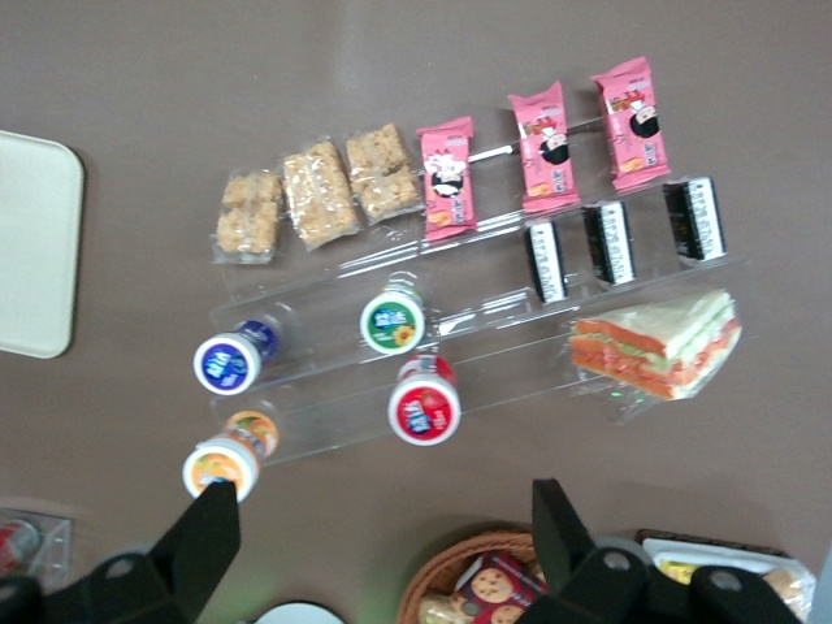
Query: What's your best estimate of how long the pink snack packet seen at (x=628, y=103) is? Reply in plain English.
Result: The true length of the pink snack packet seen at (x=628, y=103), not its pixel size, is 119mm.
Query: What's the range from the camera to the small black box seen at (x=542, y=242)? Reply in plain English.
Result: The estimated depth of the small black box seen at (x=542, y=242) from the camera is 451mm.
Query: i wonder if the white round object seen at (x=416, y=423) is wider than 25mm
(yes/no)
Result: Yes.
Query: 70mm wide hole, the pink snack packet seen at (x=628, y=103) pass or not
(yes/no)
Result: Yes.
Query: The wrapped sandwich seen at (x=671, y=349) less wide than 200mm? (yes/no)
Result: Yes.
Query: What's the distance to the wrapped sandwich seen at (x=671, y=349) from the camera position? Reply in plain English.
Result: The wrapped sandwich seen at (x=671, y=349) lies at roughly 353mm from the camera.
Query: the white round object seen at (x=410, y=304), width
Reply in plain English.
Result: The breadth of the white round object seen at (x=410, y=304) is about 56mm.
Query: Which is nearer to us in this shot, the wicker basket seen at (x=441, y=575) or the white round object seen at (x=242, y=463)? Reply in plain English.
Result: Comparing the wicker basket seen at (x=441, y=575) with the white round object seen at (x=242, y=463), the nearer to the camera is the white round object.
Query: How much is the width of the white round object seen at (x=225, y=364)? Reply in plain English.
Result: A grasp on the white round object seen at (x=225, y=364) requires a jaw opening of about 56mm.
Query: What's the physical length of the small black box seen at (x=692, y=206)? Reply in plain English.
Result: A ruler laid along the small black box seen at (x=692, y=206) would read about 75mm.
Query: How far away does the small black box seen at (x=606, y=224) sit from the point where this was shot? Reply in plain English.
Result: The small black box seen at (x=606, y=224) sits 447mm from the camera.
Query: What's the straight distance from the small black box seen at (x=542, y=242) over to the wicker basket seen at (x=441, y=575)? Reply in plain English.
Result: The vector from the small black box seen at (x=542, y=242) to the wicker basket seen at (x=441, y=575) has a length of 460mm.
